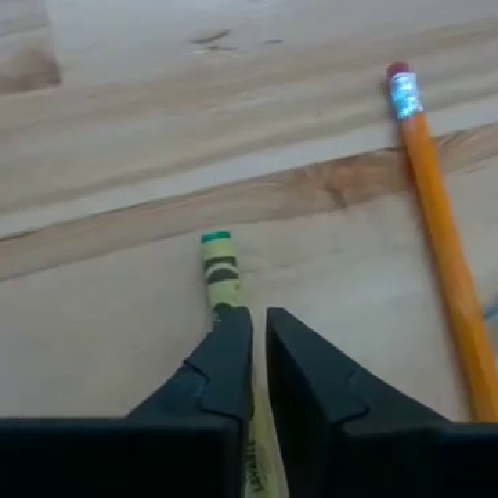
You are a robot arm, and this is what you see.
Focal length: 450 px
Input: Poking the orange pencil at x=455, y=277 so it drifts away from the green-tipped yellow-green crayon at x=219, y=248: left or right side, as the camera sees it?
A) right
B) left
Output: B
Input: To place a cup beside the orange pencil at x=455, y=277 on the side away from the green-tipped yellow-green crayon at x=219, y=248, should it go left or right of the orange pencil at x=455, y=277 in the image?
A) left
B) right
Output: B
